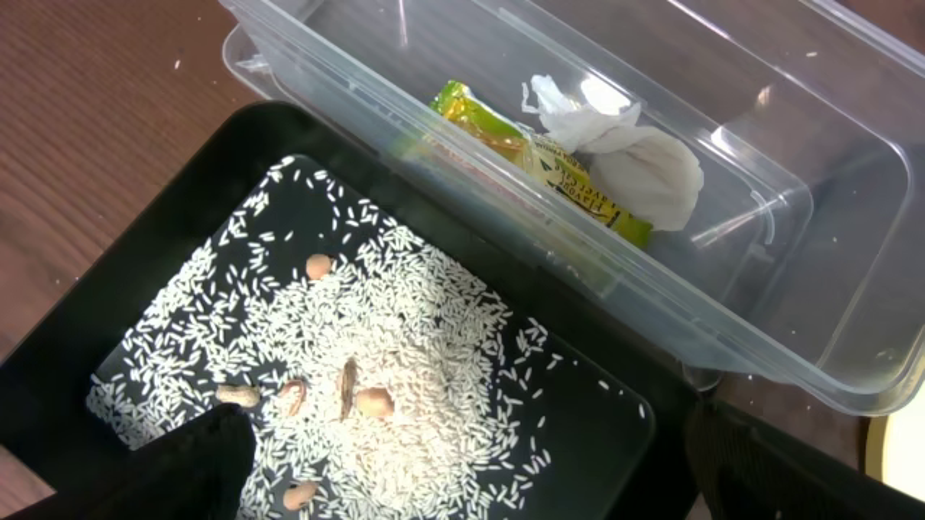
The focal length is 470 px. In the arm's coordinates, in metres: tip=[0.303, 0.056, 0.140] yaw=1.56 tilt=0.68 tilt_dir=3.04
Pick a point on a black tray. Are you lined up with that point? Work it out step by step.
Black tray: pixel (68, 447)
Spot straight below the gripper: (441, 392)
Gap right in the image ≈ -0.172 m
Gap up in the image ≈ -0.027 m
Image right, in the arm's axes = (cos(yaw), sin(yaw)) = (cos(1.56), sin(1.56)) = (0.011, 1.000)
Image up, in the arm's axes = (-sin(yaw), cos(yaw)) = (-1.000, 0.011)
Move = gap right × image right + gap up × image up = -0.172 × (0.011, 1.000) + (-0.027) × (-1.000, 0.011) = (0.025, -0.172) m
New position = tip + move = (0.303, 0.056) + (0.025, -0.172) = (0.328, -0.116) m
Length of the move = √(0.025² + (-0.172)²) = 0.174 m
Lined up (within 0.02 m)? 0.174 ≥ 0.02, so no
